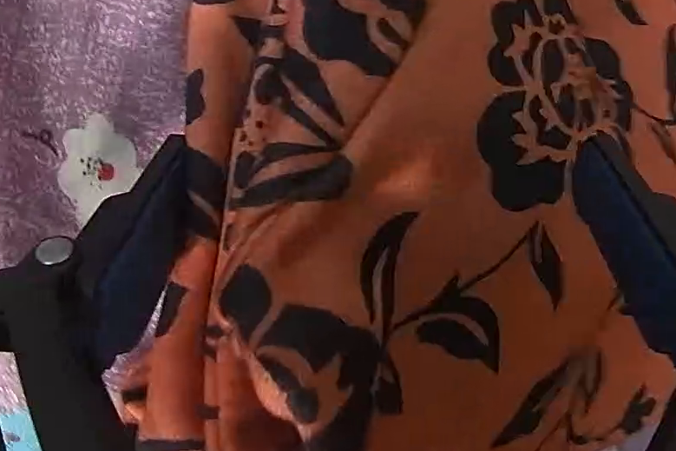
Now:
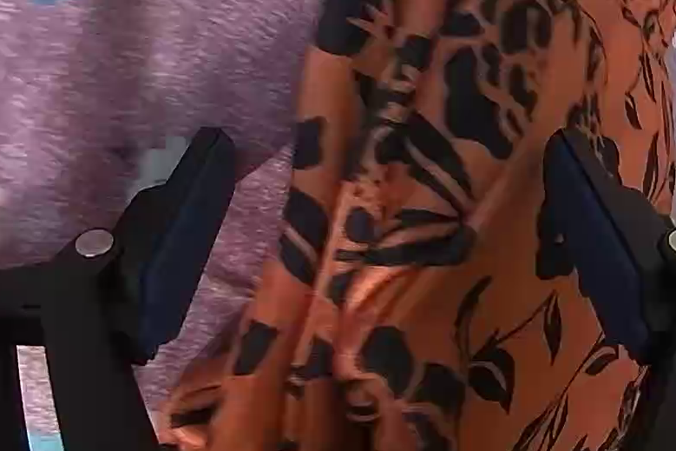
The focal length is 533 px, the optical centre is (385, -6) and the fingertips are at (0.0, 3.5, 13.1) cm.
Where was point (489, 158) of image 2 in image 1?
[361, 75]
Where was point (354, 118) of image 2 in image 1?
[241, 63]
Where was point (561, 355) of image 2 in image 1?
[568, 299]
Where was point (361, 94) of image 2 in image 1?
[247, 38]
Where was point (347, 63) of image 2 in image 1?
[224, 9]
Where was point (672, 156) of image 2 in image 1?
out of view
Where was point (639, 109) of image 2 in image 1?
[637, 3]
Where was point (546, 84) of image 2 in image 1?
out of view
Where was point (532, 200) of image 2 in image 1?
[455, 118]
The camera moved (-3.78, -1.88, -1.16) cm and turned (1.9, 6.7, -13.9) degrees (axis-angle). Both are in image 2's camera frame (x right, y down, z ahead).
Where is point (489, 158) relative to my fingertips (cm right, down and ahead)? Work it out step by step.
Same point in image 1: (361, 75)
Lens distortion: small
Corrected for the turn = (361, 75) rotated by (-1.9, -6.7, 13.9) degrees = (277, 78)
Parallax in x = 277 - 489 = -212 px
Pixels from centre = 277 - 385 = -108 px
Depth = (focal length · move right - pixels from centre · move ahead) / parallax = (533 · (-3.78) - (-108) · (-1.16)) / (-212) = (-2014.74 - 125.28) / (-212) = -2140.02 / (-212) = 10.1 cm
Right of the camera ≈ 2.1 cm
Down from the camera ≈ 3.2 cm
Offset = (right, down, depth) - fingertips = (2.1, 3.2, 10.1) - (0.0, 3.5, 13.1) = (2.1, -0.3, -3.0) cm
Between the fingers? maybe
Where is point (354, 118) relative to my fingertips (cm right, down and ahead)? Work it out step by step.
Same point in image 1: (241, 63)
Lens distortion: small
Corrected for the turn = (241, 63) rotated by (-1.9, -6.7, 13.9) degrees = (156, 38)
Parallax in x = 156 - 354 = -198 px
Pixels from centre = 156 - 385 = -229 px
Depth = (focal length · move right - pixels from centre · move ahead) / parallax = (533 · (-3.78) - (-229) · (-1.16)) / (-198) = (-2014.74 - 265.64) / (-198) = -2280.38 / (-198) = 11.5 cm
Right of the camera = (x - centre x) · depth / focal length = (354 - 385) · 11.5 / 533 = -0.7 cm
Down from the camera = (y - centre y) · depth / focal length = (118 - (-6)) · 11.5 / 533 = 2.7 cm
Offset = (right, down, depth) - fingertips = (-0.7, 2.7, 11.5) - (0.0, 3.5, 13.1) = (-0.7, -0.8, -1.6) cm
Between the fingers? maybe
